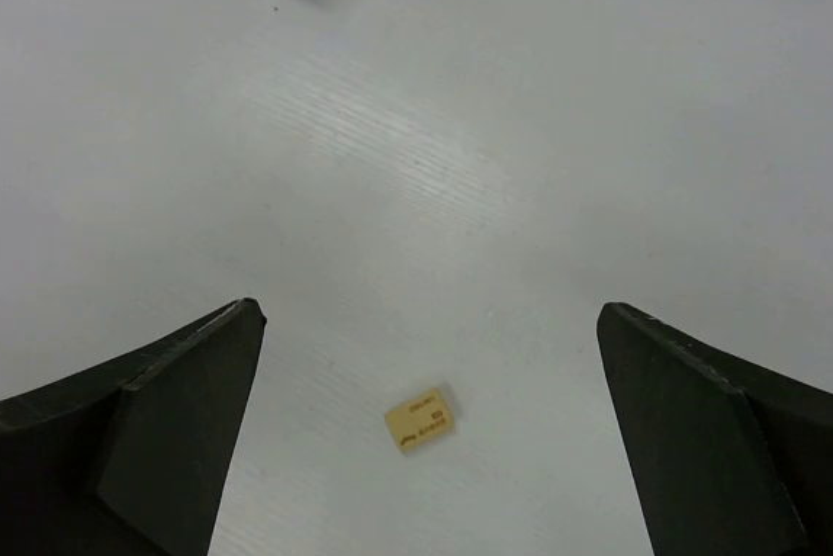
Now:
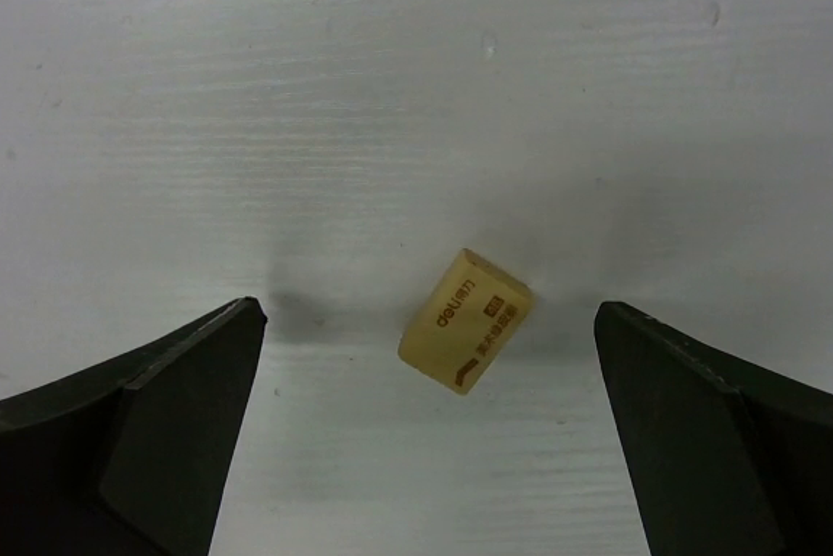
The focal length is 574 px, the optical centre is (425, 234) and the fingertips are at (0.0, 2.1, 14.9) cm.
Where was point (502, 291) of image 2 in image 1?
[443, 409]
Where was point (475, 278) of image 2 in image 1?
[436, 397]
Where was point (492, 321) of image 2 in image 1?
[433, 421]
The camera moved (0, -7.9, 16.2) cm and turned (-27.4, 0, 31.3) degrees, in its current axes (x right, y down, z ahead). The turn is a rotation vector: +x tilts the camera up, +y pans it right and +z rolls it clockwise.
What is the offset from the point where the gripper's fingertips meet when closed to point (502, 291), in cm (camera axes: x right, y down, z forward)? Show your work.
Match in image 1: (443, 409)
Lens distortion: small
Corrected for the turn = (443, 409) rotated by (27.4, 0, -31.3) degrees = (455, 107)
Parallax in y = 107 - 291 = -184 px
Pixels from centre = 107 - 234 = -127 px
Depth = (focal length * move down - pixels from centre * move ahead) / parallax = (574 * (-7.9) - (-127) * 16.2) / (-184) = (-4534.6 - (-2057.4)) / (-184) = -2477.2 / (-184) = 13.5 cm
Right of the camera = (x - centre x) * depth / focal length = (502 - 425) * 13.5 / 574 = 1.8 cm
Down from the camera = (y - centre y) * depth / focal length = (291 - 234) * 13.5 / 574 = 1.3 cm
Offset = (right, down, depth) - fingertips = (1.8, 1.3, 13.5) - (0.0, 2.1, 14.9) = (1.8, -0.8, -1.4) cm
Between the fingers? maybe
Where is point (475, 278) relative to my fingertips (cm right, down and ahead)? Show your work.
Match in image 1: (436, 397)
Lens distortion: small
Corrected for the turn = (436, 397) rotated by (27.4, 0, -31.3) degrees = (444, 101)
Parallax in y = 101 - 278 = -177 px
Pixels from centre = 101 - 234 = -133 px
Depth = (focal length * move down - pixels from centre * move ahead) / parallax = (574 * (-7.9) - (-133) * 16.2) / (-177) = (-4534.6 - (-2154.6)) / (-177) = -2380 / (-177) = 13.4 cm
Right of the camera = (x - centre x) * depth / focal length = (475 - 425) * 13.4 / 574 = 1.2 cm
Down from the camera = (y - centre y) * depth / focal length = (278 - 234) * 13.4 / 574 = 1.0 cm
Offset = (right, down, depth) - fingertips = (1.2, 1.0, 13.4) - (0.0, 2.1, 14.9) = (1.2, -1.1, -1.5) cm
Between the fingers? no
